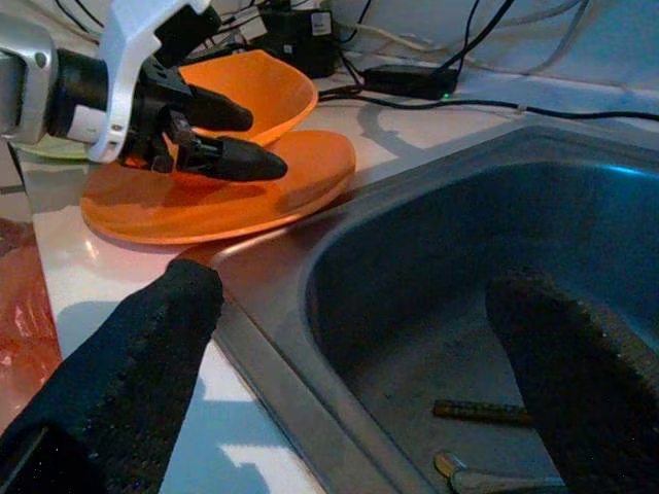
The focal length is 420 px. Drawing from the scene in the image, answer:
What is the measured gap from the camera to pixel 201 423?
174mm

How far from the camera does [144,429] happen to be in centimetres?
6.6

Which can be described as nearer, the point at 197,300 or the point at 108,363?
the point at 108,363

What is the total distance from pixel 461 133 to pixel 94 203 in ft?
1.229

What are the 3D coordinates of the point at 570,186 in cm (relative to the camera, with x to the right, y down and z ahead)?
(23.2, -5.2, 39.3)

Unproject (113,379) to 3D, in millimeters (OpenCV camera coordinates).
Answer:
(-31, 20, 59)

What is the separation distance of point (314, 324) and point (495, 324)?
15.6cm

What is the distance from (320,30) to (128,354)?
760mm

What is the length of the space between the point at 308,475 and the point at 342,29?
0.760m

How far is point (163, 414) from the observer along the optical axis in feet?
0.236

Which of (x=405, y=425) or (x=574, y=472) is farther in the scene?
(x=405, y=425)

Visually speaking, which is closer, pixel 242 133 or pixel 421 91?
pixel 242 133

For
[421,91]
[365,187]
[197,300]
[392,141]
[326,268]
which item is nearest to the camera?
[197,300]

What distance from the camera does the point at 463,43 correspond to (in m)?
0.553

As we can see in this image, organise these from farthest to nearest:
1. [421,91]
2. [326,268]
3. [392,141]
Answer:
[421,91], [392,141], [326,268]

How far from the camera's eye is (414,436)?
351 millimetres

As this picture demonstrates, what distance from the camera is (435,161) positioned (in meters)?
0.398

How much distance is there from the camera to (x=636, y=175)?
0.362 metres

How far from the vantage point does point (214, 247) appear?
0.933 ft

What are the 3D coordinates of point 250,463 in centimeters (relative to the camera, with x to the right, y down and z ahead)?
(-3.0, 8.5, 15.8)

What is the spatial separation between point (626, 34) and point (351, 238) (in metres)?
0.363

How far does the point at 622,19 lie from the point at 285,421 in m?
0.491

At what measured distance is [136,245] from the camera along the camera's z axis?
0.979 feet
